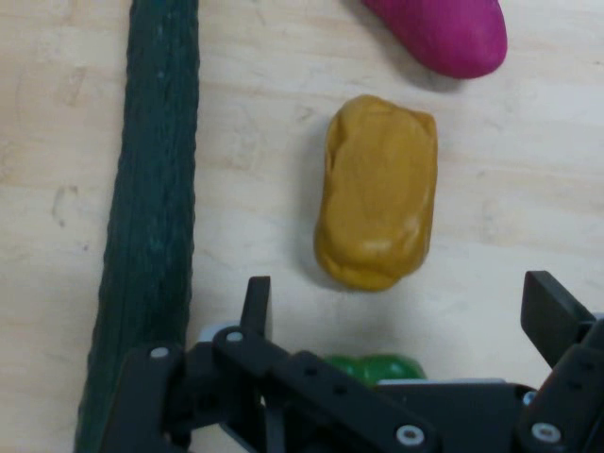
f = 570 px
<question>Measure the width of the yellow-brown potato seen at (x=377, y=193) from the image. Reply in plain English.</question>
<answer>Maybe 49 mm.</answer>
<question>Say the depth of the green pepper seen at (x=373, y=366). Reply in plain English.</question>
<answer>Close to 222 mm.</answer>
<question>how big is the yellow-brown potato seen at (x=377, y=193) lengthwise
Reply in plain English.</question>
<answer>I make the yellow-brown potato seen at (x=377, y=193) about 86 mm.</answer>
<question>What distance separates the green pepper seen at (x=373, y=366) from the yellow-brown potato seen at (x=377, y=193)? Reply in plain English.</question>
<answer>I get 73 mm.</answer>
